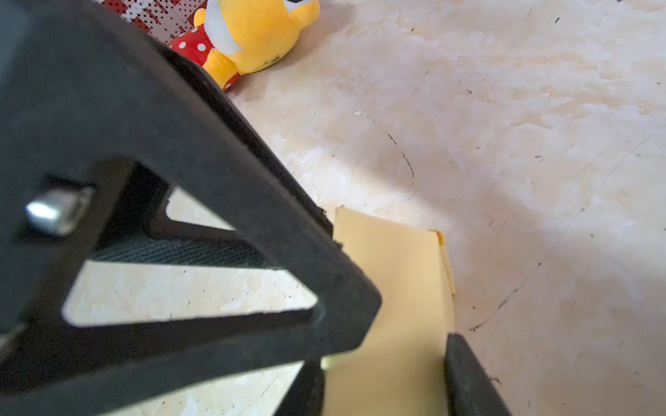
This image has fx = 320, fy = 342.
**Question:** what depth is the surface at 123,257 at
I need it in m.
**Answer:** 0.119 m

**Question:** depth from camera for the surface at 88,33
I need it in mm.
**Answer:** 44 mm

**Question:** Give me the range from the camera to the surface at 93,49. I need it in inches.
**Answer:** 1.8 in

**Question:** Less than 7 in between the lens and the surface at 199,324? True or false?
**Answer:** true

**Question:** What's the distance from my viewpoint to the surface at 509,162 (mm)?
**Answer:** 210 mm

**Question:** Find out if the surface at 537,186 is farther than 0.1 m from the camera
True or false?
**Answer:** true

